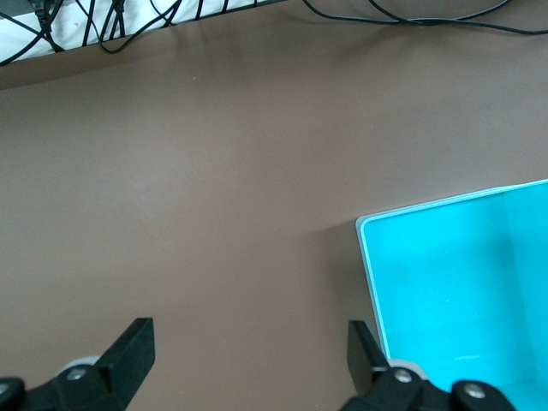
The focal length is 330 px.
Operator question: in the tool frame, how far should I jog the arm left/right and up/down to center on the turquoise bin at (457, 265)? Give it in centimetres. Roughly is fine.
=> Move the gripper 29 centimetres right and 7 centimetres down.
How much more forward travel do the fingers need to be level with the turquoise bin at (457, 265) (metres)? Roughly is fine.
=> Estimated 0.33 metres.
